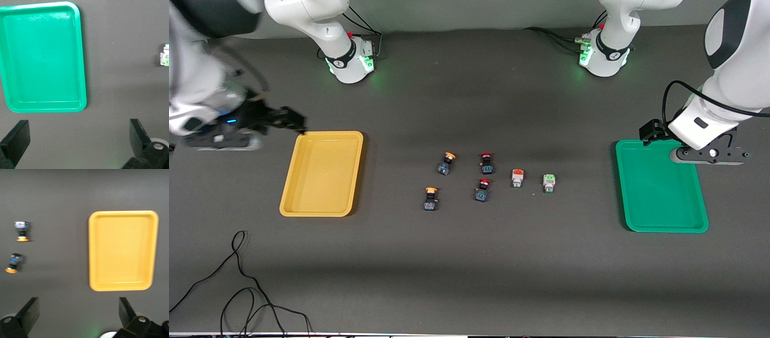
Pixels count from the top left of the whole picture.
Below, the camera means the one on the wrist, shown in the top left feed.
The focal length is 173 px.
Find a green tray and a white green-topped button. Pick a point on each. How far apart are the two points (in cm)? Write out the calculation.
Green tray: at (80, 47), depth: about 49.0 cm
White green-topped button: at (168, 56), depth: about 47.6 cm
Gap in the image plane: about 24.8 cm
Depth gap = 49.0 - 47.6 = 1.4 cm
Straight-line distance = sqrt(gap in the image plane^2 + depth gap^2) = sqrt(24.8^2 + 1.4^2) = 24.8 cm
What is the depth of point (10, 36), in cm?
52.8
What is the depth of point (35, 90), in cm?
56.7
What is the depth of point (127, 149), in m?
0.59
